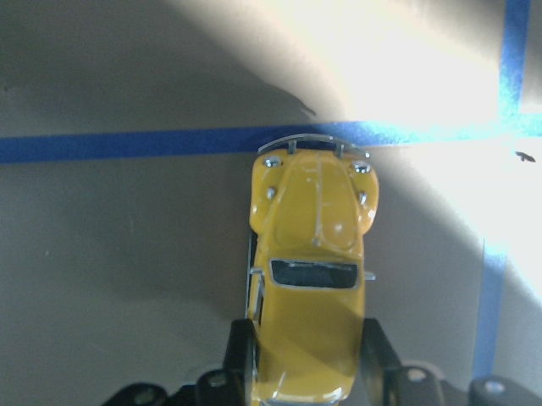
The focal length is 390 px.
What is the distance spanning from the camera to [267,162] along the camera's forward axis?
0.148 m

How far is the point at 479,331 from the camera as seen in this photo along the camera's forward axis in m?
0.191

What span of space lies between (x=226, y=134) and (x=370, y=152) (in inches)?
2.39

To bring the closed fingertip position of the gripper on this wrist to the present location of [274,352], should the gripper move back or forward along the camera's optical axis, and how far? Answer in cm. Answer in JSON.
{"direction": "back", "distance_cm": 2.7}

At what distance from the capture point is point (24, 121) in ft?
0.496

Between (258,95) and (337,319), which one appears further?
(258,95)

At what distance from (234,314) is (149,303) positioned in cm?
3.8

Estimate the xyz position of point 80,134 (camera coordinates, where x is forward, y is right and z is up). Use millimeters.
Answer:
(154, -77, 27)

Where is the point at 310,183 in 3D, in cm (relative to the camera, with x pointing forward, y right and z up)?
(14.1, 1.3, 0.7)

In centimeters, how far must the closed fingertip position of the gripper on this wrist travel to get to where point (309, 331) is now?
3.0

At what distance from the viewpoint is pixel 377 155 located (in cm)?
16.6

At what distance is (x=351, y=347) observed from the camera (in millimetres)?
136

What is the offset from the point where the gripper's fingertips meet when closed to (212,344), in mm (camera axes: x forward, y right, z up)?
(20, -41, -7)

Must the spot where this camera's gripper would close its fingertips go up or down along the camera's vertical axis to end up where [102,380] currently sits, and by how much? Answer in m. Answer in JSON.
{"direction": "down", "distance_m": 0.024}

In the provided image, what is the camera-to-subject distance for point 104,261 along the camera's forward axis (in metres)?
0.167

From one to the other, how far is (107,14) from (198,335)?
138mm

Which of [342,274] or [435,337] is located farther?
[435,337]

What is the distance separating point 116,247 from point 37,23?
0.090 metres

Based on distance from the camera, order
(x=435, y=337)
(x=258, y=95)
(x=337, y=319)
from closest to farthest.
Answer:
(x=337, y=319) → (x=258, y=95) → (x=435, y=337)

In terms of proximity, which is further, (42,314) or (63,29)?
(42,314)

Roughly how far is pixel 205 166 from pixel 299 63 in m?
0.056

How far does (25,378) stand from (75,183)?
0.312 feet

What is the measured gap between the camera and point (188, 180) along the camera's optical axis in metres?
0.162

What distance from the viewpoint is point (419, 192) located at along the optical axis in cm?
17.2

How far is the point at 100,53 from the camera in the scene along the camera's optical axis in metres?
0.148

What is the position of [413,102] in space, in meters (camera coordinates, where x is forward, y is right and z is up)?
(0.162, 0.058, 0.041)

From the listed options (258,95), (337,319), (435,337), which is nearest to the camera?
(337,319)
